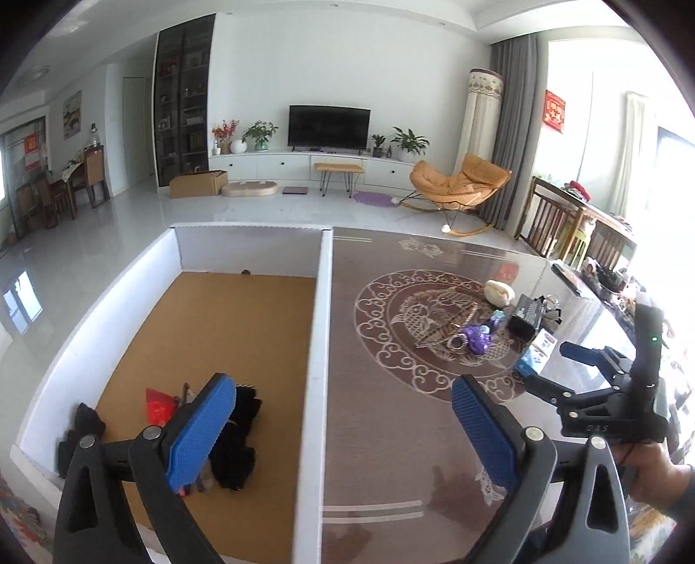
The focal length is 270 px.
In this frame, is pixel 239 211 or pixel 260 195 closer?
pixel 239 211

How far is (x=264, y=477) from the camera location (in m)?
0.218

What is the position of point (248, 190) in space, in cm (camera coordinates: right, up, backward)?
(-94.6, 114.4, -246.4)

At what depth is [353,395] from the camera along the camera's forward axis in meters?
0.312

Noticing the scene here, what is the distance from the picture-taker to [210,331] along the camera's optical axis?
36.6 cm

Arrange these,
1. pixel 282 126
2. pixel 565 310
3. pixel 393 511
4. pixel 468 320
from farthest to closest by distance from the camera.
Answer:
pixel 282 126 > pixel 565 310 > pixel 468 320 > pixel 393 511

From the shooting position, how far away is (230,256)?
459 mm

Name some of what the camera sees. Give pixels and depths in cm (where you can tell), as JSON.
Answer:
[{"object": "red packet", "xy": [158, 406], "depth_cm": 23.2}, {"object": "white-walled box", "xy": [320, 304]}]

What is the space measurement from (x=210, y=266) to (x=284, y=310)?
18.9 cm

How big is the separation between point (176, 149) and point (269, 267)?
327.1 cm

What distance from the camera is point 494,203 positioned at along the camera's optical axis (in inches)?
94.25

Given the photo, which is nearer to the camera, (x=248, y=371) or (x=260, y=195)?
(x=248, y=371)

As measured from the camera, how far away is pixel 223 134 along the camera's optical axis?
97.18 inches

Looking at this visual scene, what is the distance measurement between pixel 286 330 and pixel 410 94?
3.076 meters

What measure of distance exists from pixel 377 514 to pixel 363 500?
2.1 centimetres

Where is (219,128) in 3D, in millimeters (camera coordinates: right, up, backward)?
(-1411, 2019, -2397)

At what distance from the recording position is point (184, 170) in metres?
2.619

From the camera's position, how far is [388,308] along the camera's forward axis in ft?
1.483
